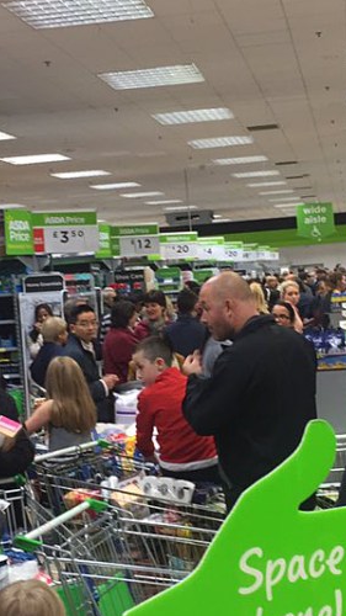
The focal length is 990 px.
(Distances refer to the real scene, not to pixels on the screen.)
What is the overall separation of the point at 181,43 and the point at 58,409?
6.24 m

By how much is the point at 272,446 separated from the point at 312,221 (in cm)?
2290

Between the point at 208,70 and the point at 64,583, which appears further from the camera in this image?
the point at 208,70

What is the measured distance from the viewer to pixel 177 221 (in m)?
34.0

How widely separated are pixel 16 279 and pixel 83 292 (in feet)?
9.02

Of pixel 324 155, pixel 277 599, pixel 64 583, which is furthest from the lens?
pixel 324 155

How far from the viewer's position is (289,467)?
1250 mm

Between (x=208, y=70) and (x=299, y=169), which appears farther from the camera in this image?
(x=299, y=169)

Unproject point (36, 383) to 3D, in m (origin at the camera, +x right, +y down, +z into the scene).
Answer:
(-1.16, 0.65, 8.48)

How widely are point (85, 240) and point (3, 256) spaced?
1667mm

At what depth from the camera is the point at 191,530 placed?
3.30 metres

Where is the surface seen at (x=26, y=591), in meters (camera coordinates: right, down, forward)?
(-0.34, 0.66, 2.31)

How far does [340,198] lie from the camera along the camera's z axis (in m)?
34.9

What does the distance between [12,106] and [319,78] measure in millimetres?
4068

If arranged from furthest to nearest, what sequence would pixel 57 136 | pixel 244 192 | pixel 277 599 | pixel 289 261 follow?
pixel 289 261, pixel 244 192, pixel 57 136, pixel 277 599

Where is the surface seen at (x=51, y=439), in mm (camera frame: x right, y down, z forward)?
(-673, 725, 5488)

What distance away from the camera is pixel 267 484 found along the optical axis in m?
1.24

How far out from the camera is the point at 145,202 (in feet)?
95.3

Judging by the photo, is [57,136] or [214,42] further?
[57,136]

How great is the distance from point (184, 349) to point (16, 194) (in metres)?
15.8

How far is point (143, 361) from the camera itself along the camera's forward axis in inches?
200

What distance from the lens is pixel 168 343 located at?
527 cm

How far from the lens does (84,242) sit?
15.3 metres
